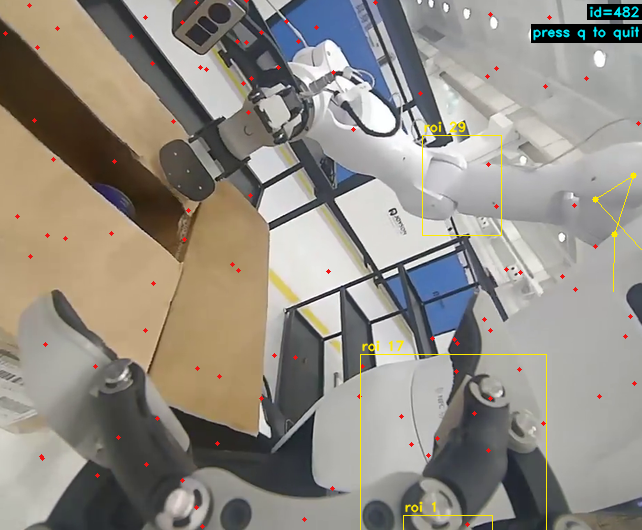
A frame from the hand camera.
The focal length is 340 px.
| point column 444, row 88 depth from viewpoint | 5.17 m |
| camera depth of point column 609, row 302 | 0.31 m |
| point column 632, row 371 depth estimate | 0.27 m |
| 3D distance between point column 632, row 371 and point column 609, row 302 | 0.07 m |
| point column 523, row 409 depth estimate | 0.08 m |
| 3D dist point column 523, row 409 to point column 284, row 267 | 2.21 m |
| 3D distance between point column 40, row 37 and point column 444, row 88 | 5.91 m |
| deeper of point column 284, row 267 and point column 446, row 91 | point column 446, row 91 |
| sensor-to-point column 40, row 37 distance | 0.24 m |
